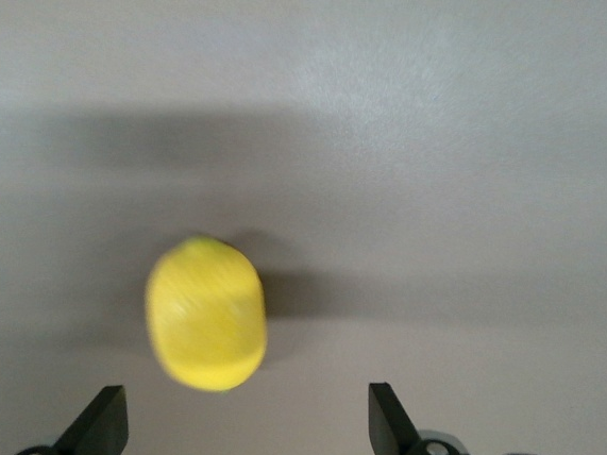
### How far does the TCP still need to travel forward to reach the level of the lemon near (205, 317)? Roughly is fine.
The lemon near (205, 317) is 43 mm ahead.

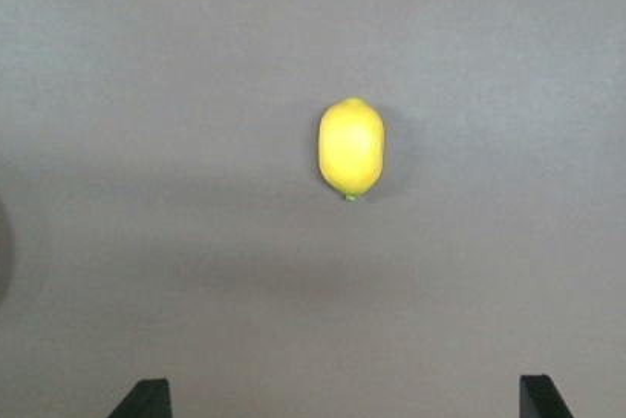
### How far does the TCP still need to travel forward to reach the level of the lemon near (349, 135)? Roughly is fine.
The lemon near (349, 135) is 354 mm ahead.

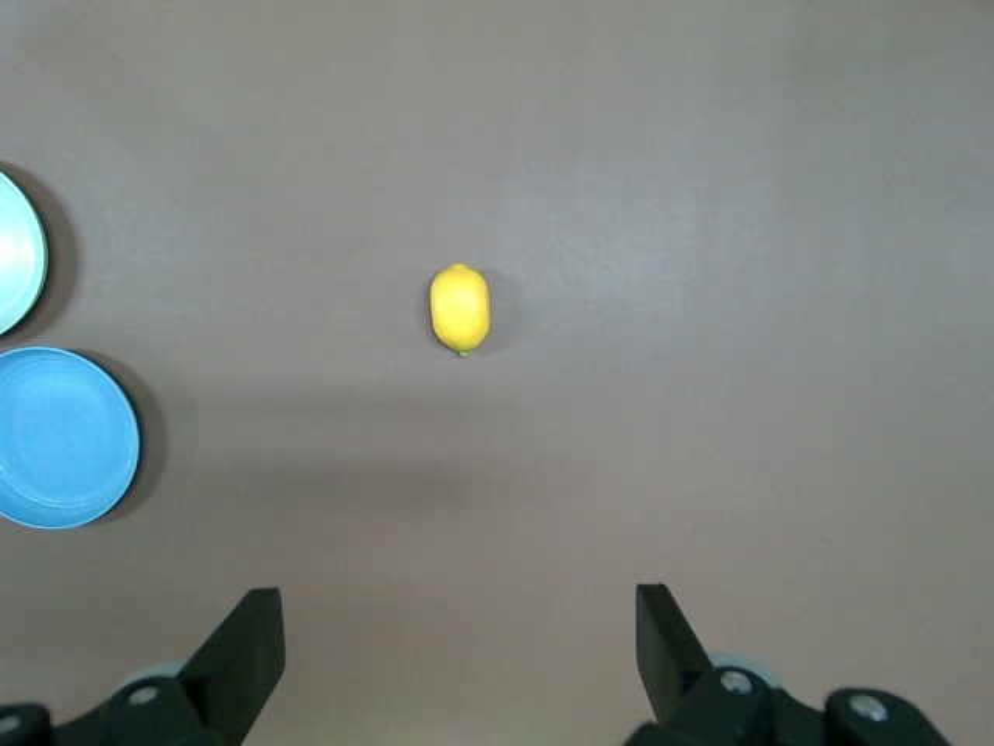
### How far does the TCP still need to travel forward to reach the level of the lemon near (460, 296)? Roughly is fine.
The lemon near (460, 296) is 426 mm ahead.

